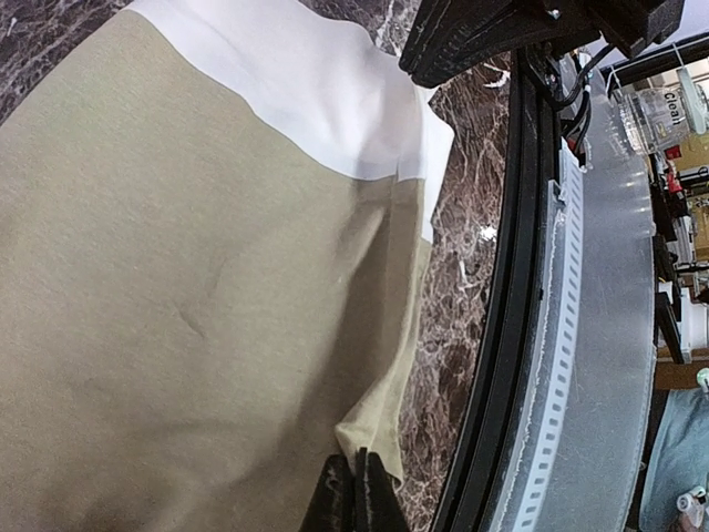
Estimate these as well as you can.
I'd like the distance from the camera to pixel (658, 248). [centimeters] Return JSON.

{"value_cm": 53.0}

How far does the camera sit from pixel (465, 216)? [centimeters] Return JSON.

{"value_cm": 19.6}

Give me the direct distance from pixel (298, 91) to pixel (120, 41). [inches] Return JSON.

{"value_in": 2.9}

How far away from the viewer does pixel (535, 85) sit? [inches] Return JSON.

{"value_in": 11.4}

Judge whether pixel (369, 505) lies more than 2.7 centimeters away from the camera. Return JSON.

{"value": true}

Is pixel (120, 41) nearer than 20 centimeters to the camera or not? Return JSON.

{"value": true}

